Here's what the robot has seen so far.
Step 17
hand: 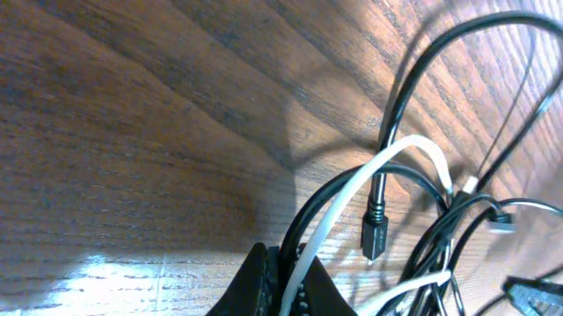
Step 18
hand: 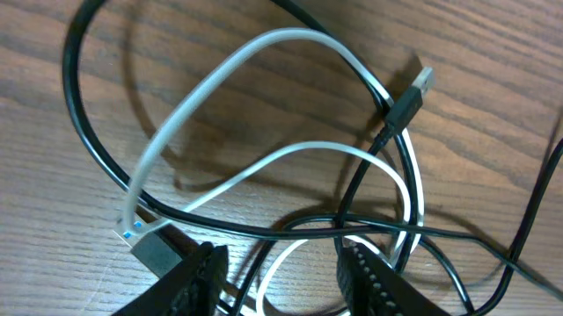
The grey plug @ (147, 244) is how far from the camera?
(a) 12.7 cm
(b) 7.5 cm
a
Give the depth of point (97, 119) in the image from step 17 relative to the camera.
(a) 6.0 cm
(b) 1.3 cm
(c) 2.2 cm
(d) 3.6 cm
a
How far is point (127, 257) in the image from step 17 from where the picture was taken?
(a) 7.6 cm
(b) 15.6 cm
a
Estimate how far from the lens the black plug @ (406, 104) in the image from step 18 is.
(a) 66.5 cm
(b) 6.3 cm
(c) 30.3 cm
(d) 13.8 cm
d
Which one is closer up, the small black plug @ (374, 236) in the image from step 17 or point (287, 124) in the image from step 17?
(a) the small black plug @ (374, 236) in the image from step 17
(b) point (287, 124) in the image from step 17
b
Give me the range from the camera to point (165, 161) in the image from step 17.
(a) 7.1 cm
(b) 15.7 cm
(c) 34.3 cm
a
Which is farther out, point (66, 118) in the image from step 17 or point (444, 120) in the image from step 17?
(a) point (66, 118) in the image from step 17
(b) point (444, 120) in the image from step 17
b
